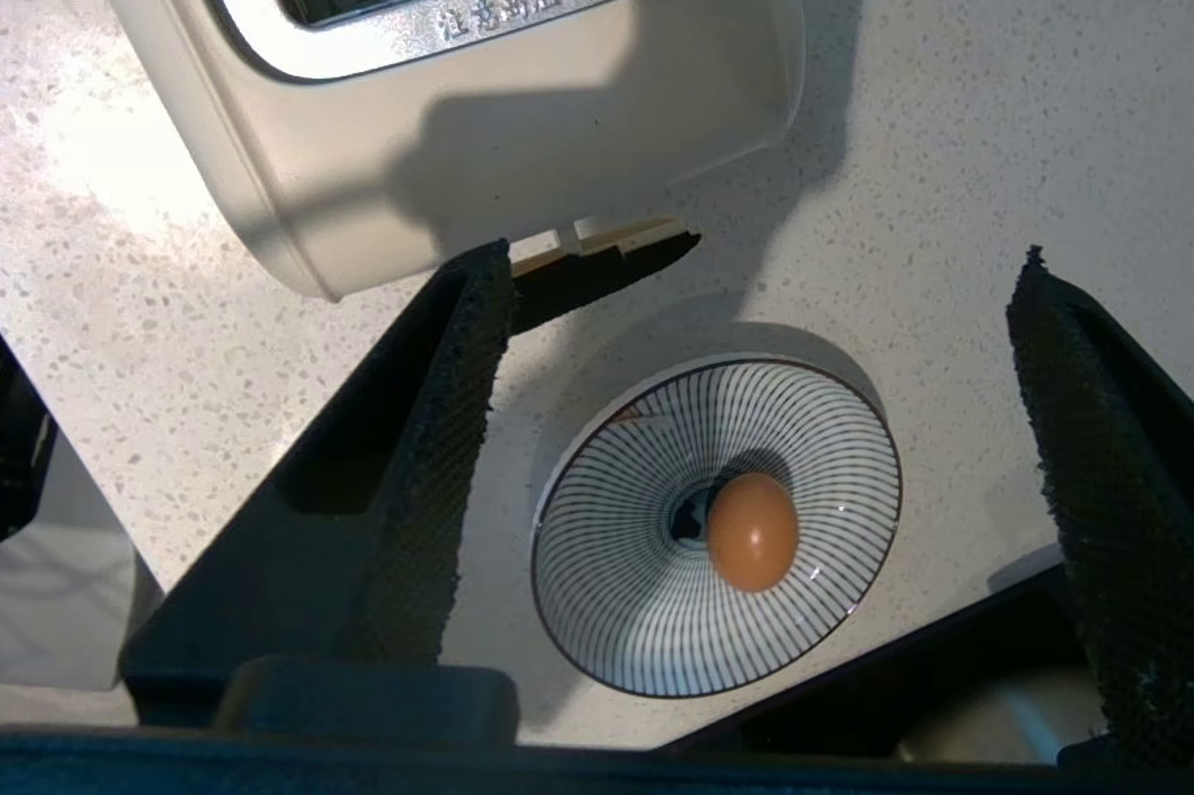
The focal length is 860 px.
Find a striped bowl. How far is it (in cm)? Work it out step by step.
Pixel: (675, 635)
Edges: (565, 654), (860, 396)
Span in the image = √((860 - 565)² + (654 - 396)²) = 392 px
Real span ≈ 17.8 cm
Distance from the camera = focal length · real span / span in the image = 860 · 17.8 / 392 = 39.1 cm
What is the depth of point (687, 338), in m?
0.38
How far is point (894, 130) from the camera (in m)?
0.38
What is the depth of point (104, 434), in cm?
31.5
